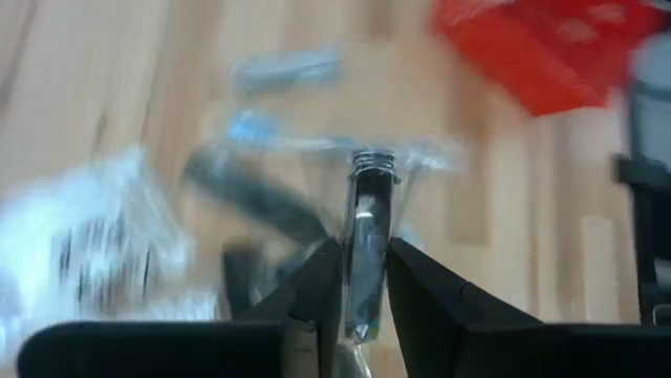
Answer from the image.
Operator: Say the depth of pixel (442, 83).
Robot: 275 millimeters.
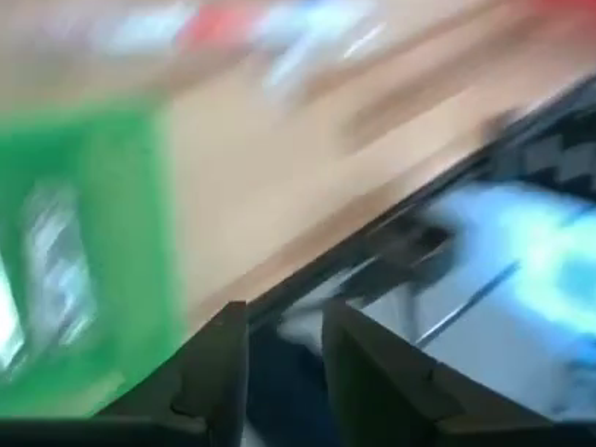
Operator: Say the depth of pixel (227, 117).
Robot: 233 millimeters.
